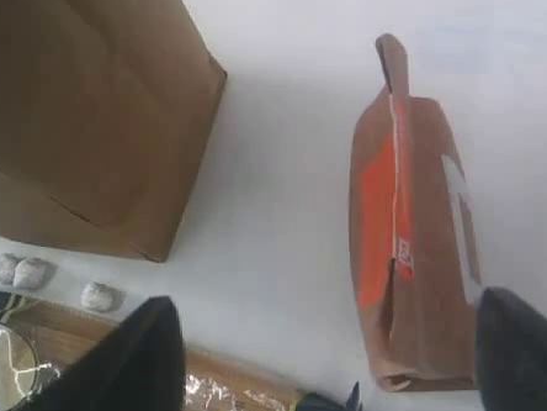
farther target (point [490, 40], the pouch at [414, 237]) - point [490, 40]
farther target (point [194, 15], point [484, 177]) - point [194, 15]
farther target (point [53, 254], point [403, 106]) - point [53, 254]
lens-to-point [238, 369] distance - 35.6 cm
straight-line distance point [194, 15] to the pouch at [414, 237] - 31.7 cm
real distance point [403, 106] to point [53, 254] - 27.7 cm
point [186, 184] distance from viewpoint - 39.7 cm
